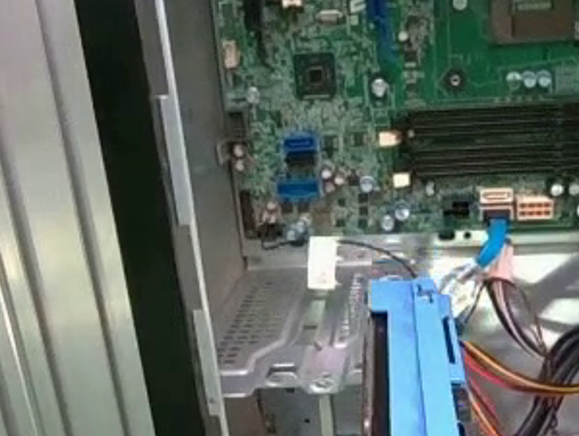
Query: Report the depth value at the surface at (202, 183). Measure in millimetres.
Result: Approximately 377 mm.
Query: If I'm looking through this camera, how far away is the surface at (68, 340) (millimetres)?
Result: Approximately 494 mm.
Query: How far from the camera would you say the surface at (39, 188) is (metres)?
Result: Approximately 0.468 m.
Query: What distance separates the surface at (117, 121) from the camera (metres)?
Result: Approximately 0.260 m.
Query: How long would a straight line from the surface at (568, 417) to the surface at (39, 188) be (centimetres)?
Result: Approximately 34.6 cm.
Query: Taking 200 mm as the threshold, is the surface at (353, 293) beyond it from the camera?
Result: Yes.
